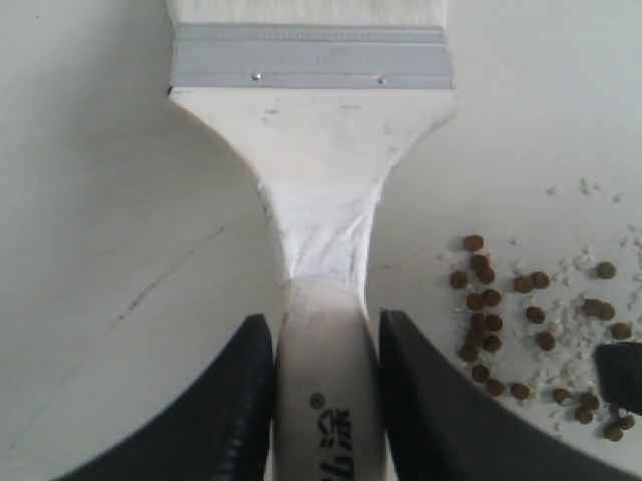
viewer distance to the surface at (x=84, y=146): 21 cm
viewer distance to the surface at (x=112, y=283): 22 cm
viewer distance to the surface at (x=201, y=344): 22 cm
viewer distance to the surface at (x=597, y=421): 24 cm
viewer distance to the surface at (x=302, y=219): 10 cm
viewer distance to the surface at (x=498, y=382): 23 cm
